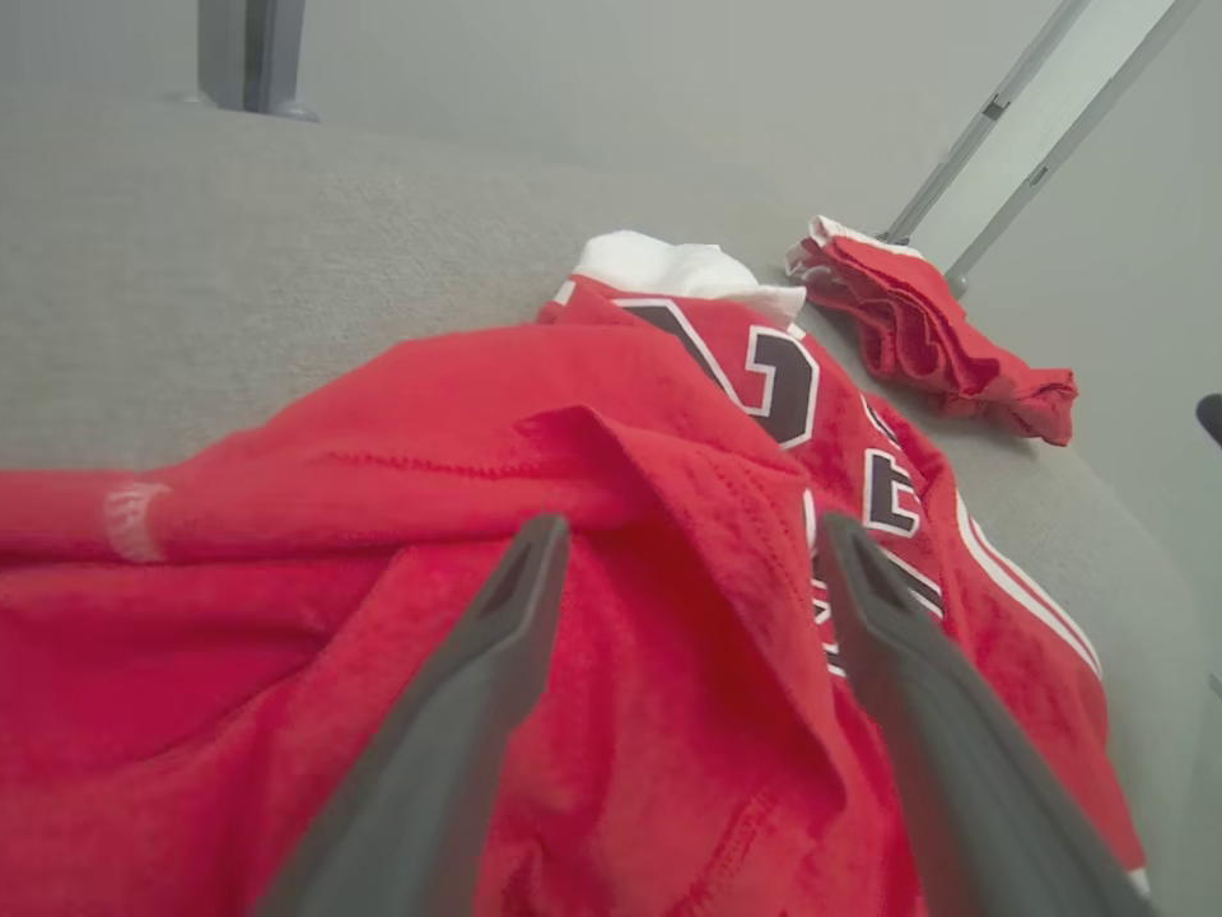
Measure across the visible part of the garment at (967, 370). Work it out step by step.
True size ≈ 20.7 cm
Endpoints: (802, 241), (1063, 445)
Apparent size = √((1063 − 802)² + (445 − 241)²) = 331 px
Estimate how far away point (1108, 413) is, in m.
0.971
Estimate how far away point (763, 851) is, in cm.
12.0
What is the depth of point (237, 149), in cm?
23.6
